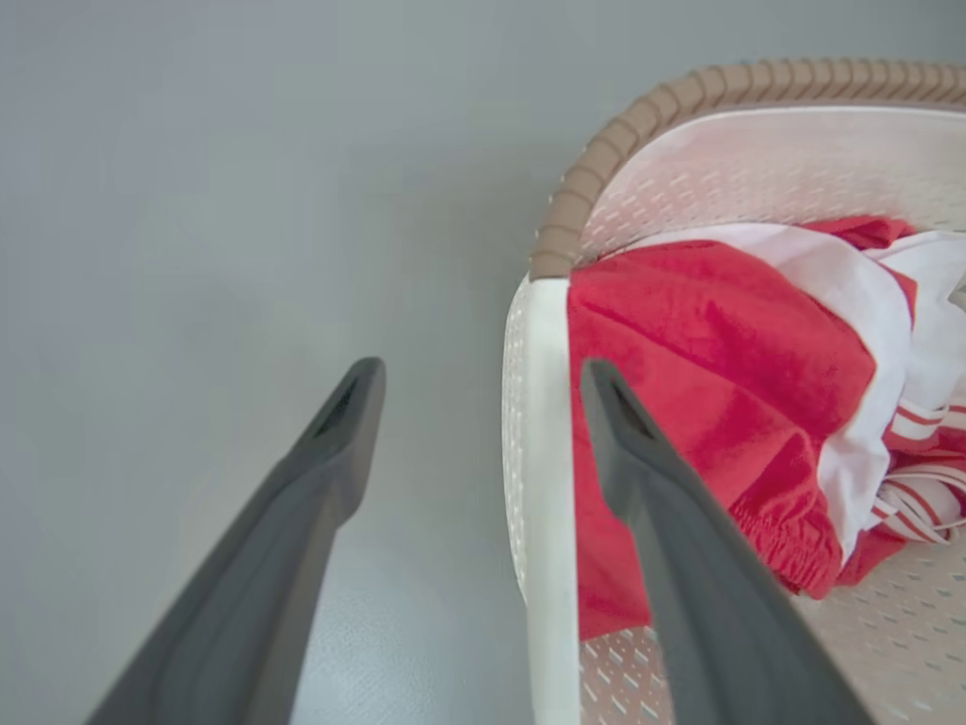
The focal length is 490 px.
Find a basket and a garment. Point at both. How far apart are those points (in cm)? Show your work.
Basket: pixel (961, 149), depth ≈ 16.3 cm
Garment: pixel (773, 330), depth ≈ 17.3 cm
Offset across the image ≈ 9.0 cm
Depth offset = 17.3 - 16.3 = 1.0 cm
Straight-line distance = √(offset across the image² + depth offset²) = √(9.0² + 1.0²) = 9.1 cm
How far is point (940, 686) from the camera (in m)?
0.169
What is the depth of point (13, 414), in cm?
24.1
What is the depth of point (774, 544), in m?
0.179
